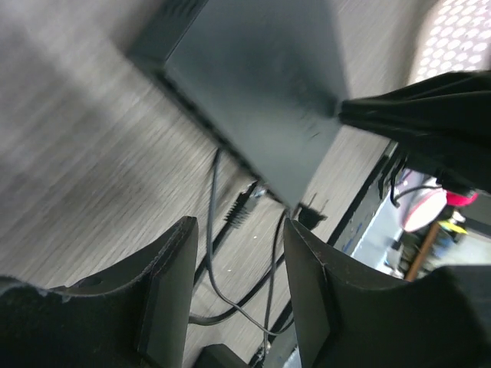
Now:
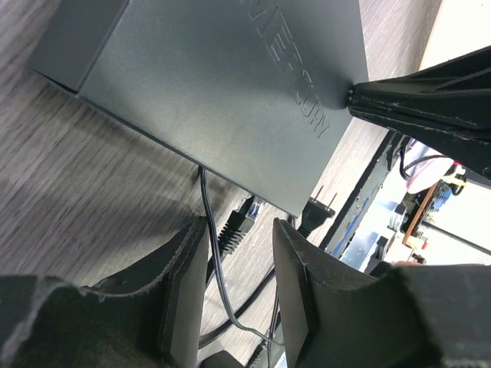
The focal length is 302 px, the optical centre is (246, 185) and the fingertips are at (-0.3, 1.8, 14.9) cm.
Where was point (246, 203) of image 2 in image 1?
[252, 186]
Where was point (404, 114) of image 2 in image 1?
[381, 120]
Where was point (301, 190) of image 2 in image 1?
[296, 180]
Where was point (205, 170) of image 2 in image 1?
[221, 155]
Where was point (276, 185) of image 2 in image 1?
[276, 170]
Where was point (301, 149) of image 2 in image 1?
[297, 145]
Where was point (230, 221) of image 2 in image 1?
[238, 200]
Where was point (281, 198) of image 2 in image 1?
[280, 185]
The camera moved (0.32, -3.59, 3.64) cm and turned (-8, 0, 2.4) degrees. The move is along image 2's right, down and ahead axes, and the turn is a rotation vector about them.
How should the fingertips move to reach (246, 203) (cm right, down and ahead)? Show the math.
In image 1: (252, 186)
Lens distortion: small
With the camera's turn undone = (252, 186) rotated by (8, 0, -2.4) degrees = (251, 143)
Disparity in y = 143 − 203 = -60 px
Pixels from centre = 143 − 185 = -42 px
Depth = (focal length × move down − pixels from centre × move ahead) ÷ disparity = (302 × (-3.59) − (-42) × 3.64) ÷ (-60) = (-1084.18 − (-152.88)) ÷ (-60) = -931.3 ÷ (-60) = 15.5 cm
Right of the camera = (x − centre x) × depth ÷ focal length = (246 − 246) × 15.5 ÷ 302 = 0.0 cm
Down from the camera = (y − centre y) × depth ÷ focal length = (203 − 185) × 15.5 ÷ 302 = 0.9 cm
Offset = (right, down, depth) − fingertips = (0.0, 0.9, 15.5) − (-0.3, 1.8, 14.9) = (0.3, -0.9, 0.6) cm
Between the fingers? maybe
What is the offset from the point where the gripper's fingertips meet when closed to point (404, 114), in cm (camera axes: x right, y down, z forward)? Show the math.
In image 1: (381, 120)
Lens distortion: small
With the camera's turn undone = (381, 120) rotated by (8, 0, -2.4) degrees = (383, 68)
Disparity in y = 68 − 114 = -46 px
Pixels from centre = 68 − 185 = -117 px
Depth = (focal length × move down − pixels from centre × move ahead) ÷ disparity = (302 × (-3.59) − (-117) × 3.64) ÷ (-46) = (-1084.18 − (-425.88)) ÷ (-46) = -658.3 ÷ (-46) = 14.3 cm
Right of the camera = (x − centre x) × depth ÷ focal length = (404 − 246) × 14.3 ÷ 302 = 7.5 cm
Down from the camera = (y − centre y) × depth ÷ focal length = (114 − 185) × 14.3 ÷ 302 = -3.4 cm
Offset = (right, down, depth) − fingertips = (7.5, -3.4, 14.3) − (-0.3, 1.8, 14.9) = (7.8, -5.2, -0.6) cm
Between the fingers? no
